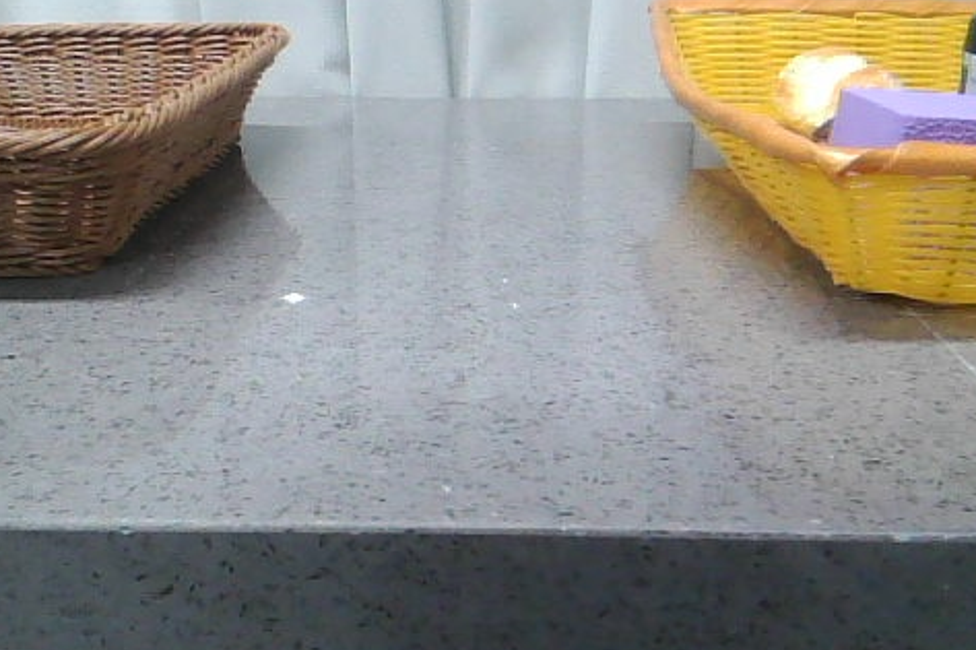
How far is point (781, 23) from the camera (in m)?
0.66
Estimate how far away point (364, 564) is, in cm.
25.5
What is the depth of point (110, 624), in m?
0.26
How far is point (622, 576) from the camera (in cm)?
25.4
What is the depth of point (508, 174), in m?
0.86
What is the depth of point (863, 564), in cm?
25.1
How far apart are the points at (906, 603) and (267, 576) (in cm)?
16.1
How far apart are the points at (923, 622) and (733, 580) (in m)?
0.05
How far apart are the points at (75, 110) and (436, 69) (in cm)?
29.2
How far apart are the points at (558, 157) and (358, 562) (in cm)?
66.8
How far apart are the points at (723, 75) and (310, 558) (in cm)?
52.0
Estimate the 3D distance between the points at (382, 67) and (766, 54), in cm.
31.1
